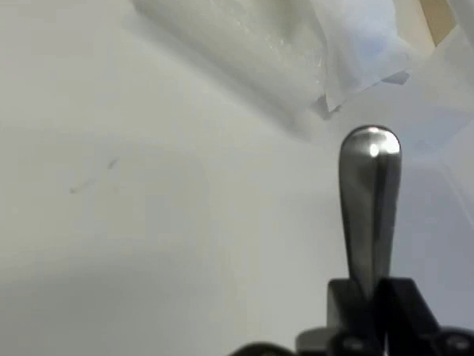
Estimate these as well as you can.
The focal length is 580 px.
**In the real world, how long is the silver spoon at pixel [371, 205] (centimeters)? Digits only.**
5.0

